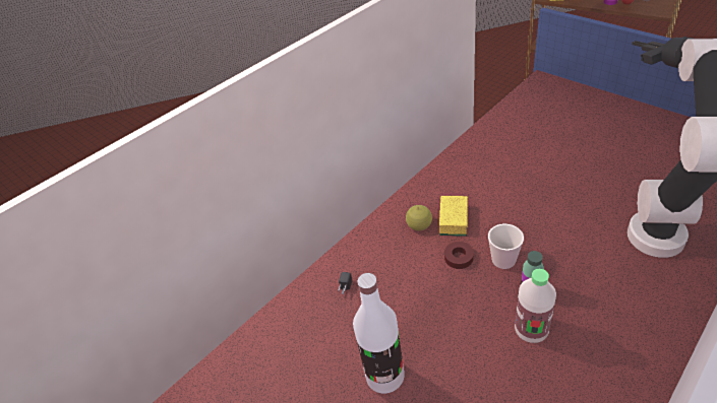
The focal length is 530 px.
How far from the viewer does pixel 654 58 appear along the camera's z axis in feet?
4.140

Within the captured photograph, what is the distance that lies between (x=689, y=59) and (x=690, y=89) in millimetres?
360

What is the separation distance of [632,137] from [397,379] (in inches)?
38.81

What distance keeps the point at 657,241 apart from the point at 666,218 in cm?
7.7

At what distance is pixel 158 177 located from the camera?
3.930 ft

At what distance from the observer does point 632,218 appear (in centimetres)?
121.1

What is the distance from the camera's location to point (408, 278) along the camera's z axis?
1.218 m

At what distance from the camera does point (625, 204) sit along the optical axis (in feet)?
4.228

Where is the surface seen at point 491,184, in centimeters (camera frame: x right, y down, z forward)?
(35.7, -4.6, 140.5)

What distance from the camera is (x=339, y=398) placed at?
40.81 inches

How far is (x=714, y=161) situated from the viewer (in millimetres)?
847

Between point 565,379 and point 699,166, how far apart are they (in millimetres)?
455

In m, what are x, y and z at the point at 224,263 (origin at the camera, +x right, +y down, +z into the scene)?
(-0.354, 0.165, 1.457)

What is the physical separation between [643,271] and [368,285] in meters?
0.681

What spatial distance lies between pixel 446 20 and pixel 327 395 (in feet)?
4.095

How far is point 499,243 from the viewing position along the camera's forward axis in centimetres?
122.0

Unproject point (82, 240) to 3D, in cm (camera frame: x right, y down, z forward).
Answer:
(-55.8, 7.8, 113.3)

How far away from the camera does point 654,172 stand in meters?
1.356

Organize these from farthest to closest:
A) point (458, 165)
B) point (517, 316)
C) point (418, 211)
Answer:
point (458, 165) → point (418, 211) → point (517, 316)

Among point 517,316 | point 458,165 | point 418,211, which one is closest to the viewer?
point 517,316

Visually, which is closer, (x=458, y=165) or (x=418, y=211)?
(x=418, y=211)
